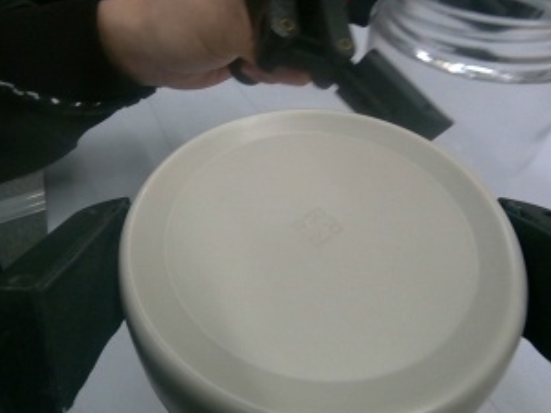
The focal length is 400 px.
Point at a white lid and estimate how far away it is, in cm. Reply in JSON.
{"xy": [317, 256], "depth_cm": 7.8}
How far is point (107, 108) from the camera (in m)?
0.253
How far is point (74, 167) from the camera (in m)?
0.342
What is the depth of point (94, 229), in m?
0.075
